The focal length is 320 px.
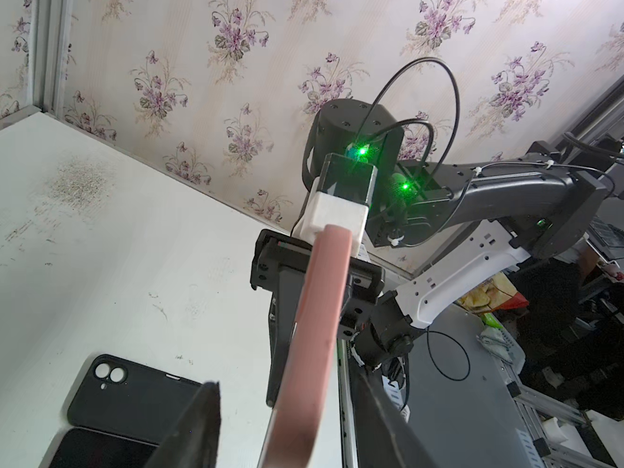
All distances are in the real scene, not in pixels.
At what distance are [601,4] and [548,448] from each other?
0.851 m

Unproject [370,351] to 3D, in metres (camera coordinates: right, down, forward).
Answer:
(0.105, 0.202, 0.611)

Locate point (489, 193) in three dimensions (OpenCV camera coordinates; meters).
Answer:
(0.195, -0.043, 0.362)

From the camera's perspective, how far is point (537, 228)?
44.1 cm

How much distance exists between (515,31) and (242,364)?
0.750 m

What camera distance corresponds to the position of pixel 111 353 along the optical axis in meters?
0.404

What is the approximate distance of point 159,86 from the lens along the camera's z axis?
65.7cm

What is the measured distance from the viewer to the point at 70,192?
521 millimetres

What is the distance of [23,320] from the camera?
37.4 cm

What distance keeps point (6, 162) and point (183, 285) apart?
351mm

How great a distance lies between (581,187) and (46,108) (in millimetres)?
955

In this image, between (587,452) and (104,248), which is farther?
(587,452)

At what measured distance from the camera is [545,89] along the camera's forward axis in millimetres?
671

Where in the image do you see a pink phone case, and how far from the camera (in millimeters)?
(307, 367), 83 millimeters

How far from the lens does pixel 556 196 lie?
394 mm

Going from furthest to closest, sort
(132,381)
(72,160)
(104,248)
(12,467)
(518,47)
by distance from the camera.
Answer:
(518,47) > (72,160) > (104,248) > (132,381) > (12,467)

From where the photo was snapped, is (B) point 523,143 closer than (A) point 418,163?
No

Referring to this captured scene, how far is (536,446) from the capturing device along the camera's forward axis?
0.766m
